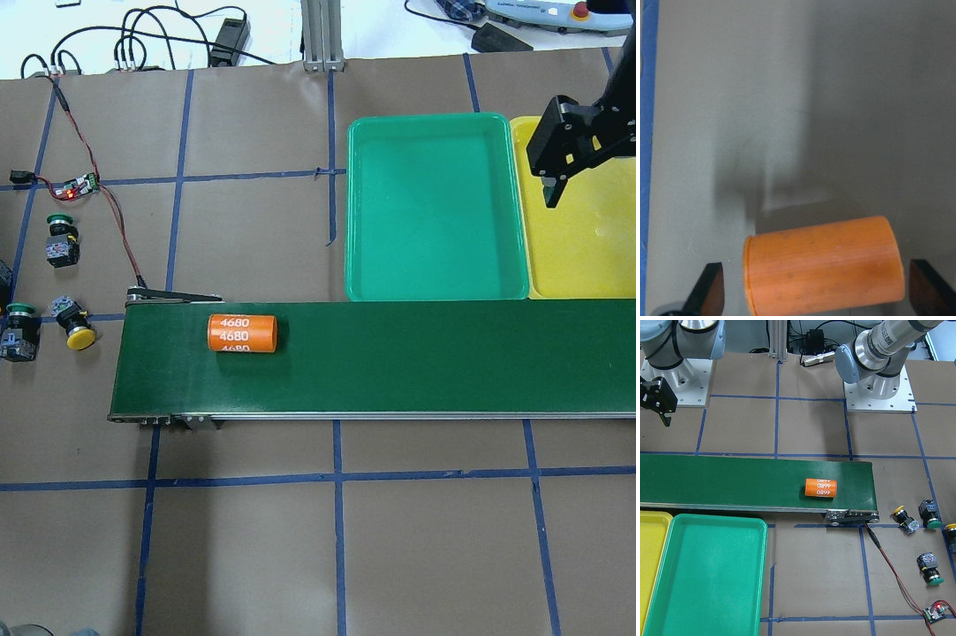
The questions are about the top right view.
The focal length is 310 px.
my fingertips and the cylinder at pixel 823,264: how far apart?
0.6 cm from the fingertips.
